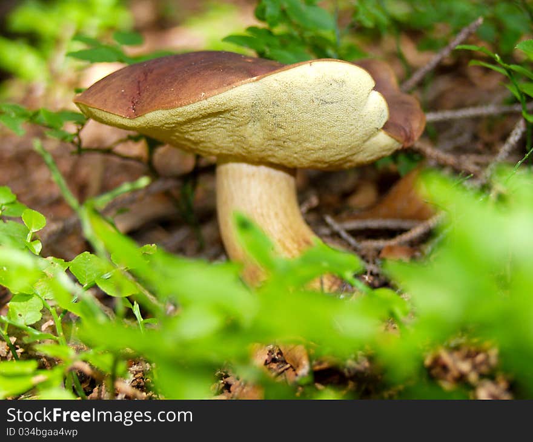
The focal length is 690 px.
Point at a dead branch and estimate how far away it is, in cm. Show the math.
Position in the image: (372, 225)
Endpoints: (318, 231), (420, 221)
Apparent span = √((420 − 318)² + (231 − 221)²) = 102 px
Real span ≈ 3.6 cm
Depth = focal length × real span ÷ apparent span = 690 × 3.6 ÷ 102 = 24.4 cm
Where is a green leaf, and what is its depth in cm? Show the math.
Position in the image: (255, 242)
Endpoints: (234, 213), (275, 269)
Apparent span = √((275 − 234)² + (269 − 213)²) = 69 px
Real span ≈ 1.4 cm
Depth = focal length × real span ÷ apparent span = 690 × 1.4 ÷ 69 = 14.0 cm
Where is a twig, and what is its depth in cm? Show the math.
Position in the image: (474, 112)
Endpoints: (426, 117), (532, 106)
Apparent span = √((532 − 426)² + (117 − 106)²) = 107 px
Real span ≈ 4.0 cm
Depth = focal length × real span ÷ apparent span = 690 × 4.0 ÷ 107 = 25.8 cm
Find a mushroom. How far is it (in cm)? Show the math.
Position in the image: (261, 128)
Endpoints: (74, 102), (411, 143)
Apparent span = √((411 − 74)² + (143 − 102)²) = 339 px
Real span ≈ 9.4 cm
Depth = focal length × real span ÷ apparent span = 690 × 9.4 ÷ 339 = 19.1 cm
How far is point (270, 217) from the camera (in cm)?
23.3
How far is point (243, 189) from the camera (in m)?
0.23
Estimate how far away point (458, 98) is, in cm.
32.1
